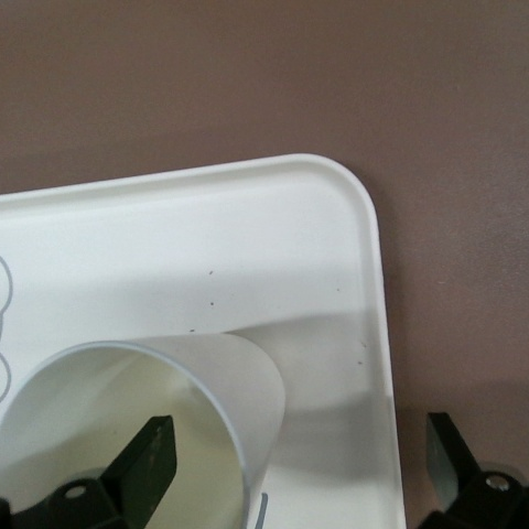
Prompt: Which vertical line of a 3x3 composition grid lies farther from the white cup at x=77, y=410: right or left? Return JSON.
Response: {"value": "right"}

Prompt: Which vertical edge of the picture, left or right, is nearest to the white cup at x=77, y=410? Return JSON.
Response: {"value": "left"}

